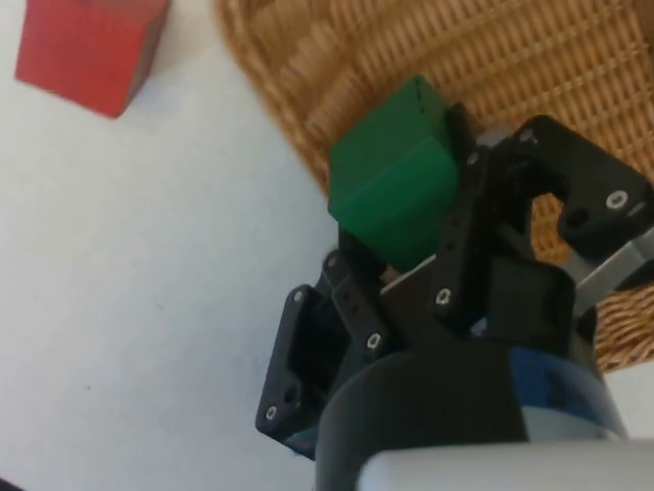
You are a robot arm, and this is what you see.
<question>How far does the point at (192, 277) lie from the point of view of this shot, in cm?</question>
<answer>approx. 41.7 cm</answer>
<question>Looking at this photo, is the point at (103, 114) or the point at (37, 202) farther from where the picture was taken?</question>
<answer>the point at (37, 202)</answer>
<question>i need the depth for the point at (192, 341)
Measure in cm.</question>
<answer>approx. 45.6 cm</answer>
